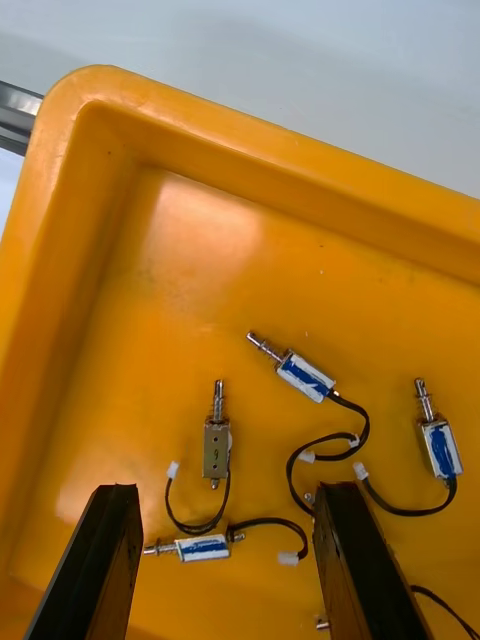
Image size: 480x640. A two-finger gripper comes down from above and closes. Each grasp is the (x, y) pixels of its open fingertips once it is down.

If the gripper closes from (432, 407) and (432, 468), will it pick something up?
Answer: No

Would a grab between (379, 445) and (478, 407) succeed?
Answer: Yes

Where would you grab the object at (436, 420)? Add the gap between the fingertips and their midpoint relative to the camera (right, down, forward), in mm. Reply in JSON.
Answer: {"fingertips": [[399, 450], [471, 439]], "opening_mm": 40, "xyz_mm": [114, 75, 216]}

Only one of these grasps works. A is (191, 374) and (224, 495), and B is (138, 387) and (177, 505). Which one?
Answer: A

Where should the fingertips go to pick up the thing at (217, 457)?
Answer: [[187, 428], [252, 431]]

